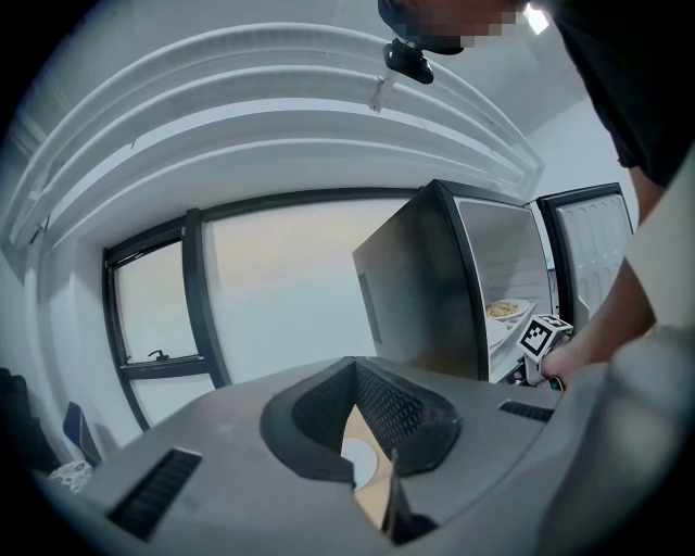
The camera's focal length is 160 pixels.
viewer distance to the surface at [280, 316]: 85.0 cm
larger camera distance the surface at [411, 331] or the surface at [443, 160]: The surface at [443, 160]
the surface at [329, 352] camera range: 89.0 cm
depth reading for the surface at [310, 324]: 88.5 cm
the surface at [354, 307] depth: 96.6 cm
